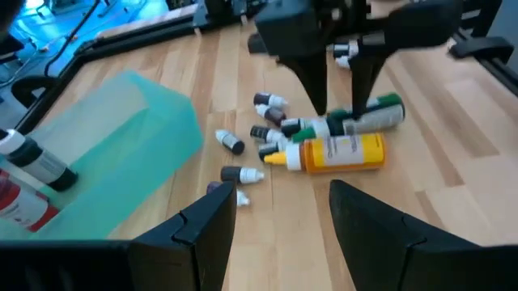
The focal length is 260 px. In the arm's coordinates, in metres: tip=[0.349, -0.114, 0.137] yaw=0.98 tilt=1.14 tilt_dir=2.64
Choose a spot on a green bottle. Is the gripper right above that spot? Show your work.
Green bottle: at (361, 120)
Spot straight below the gripper: below the picture
Error right in the picture ~ 0.076 m
Error up in the picture ~ 0.149 m
Picture right, in the arm's axes = (cos(yaw), sin(yaw)) = (cos(0.98), sin(0.98)) = (0.557, 0.830)
Picture up, in the arm's axes = (-sin(yaw), cos(yaw)) = (-0.830, 0.557)
Move = error right * picture right + error up * picture up = 0.076 * (0.557, 0.830) + 0.149 * (-0.830, 0.557) = (-0.081, 0.146) m
Goal = tip + move = (0.349, -0.114) + (-0.081, 0.146) = (0.268, 0.032) m
Length of the move = sqrt((-0.081)**2 + 0.146**2) = 0.167 m
Lined up (within 0.02 m)? 0.167 >= 0.02, so no
